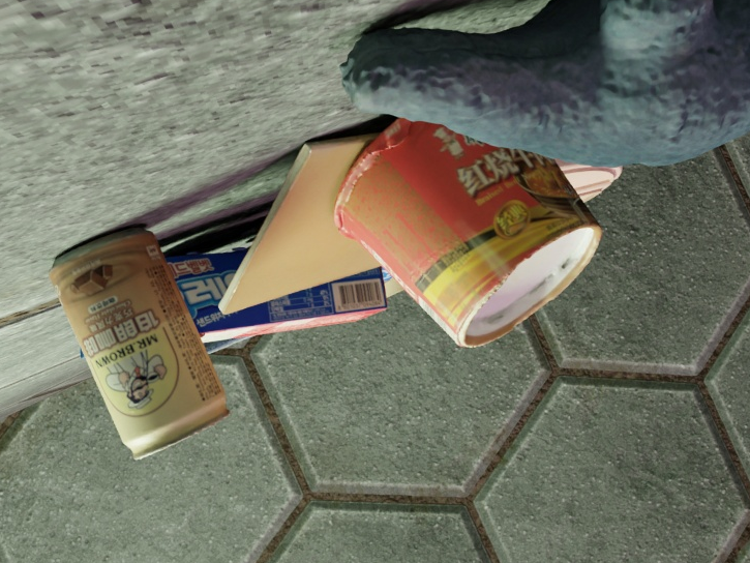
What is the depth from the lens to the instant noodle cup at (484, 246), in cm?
57.1
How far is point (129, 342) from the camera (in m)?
0.494
